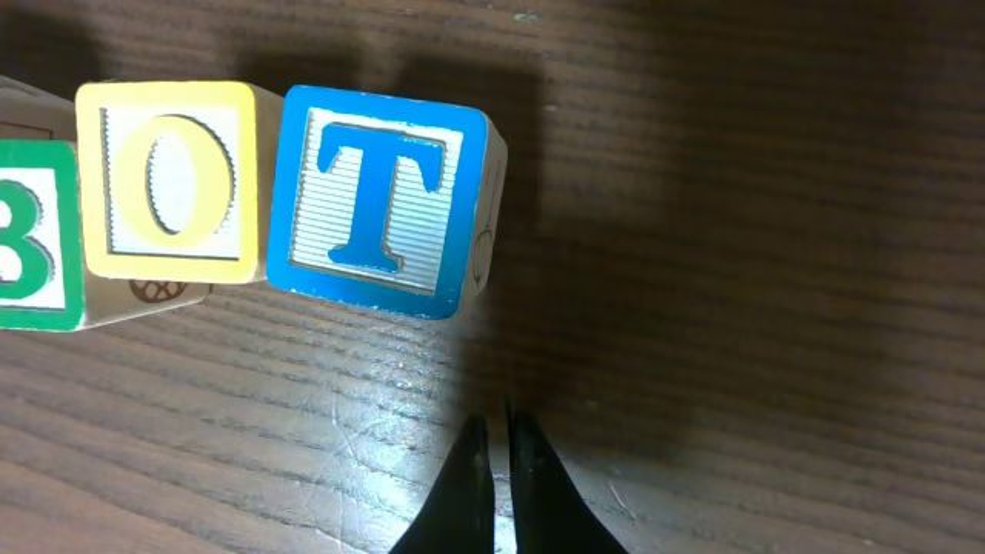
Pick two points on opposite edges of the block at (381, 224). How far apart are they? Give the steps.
Real size ≈ 2.9 cm
Edge pixels: (369, 306), (401, 99)
Size in the image = √((401 − 369)² + (306 − 99)²) = 209 px
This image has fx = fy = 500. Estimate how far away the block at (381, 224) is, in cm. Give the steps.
Depth = focal length × real size / size in the image = 500 × 2.9 / 209 = 6.9 cm
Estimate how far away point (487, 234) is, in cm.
8.4
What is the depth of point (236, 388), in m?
0.111
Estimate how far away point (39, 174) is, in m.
0.078
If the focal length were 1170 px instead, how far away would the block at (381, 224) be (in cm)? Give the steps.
Depth = focal length × real size / size in the image = 1170 × 2.9 / 209 = 16.2 cm
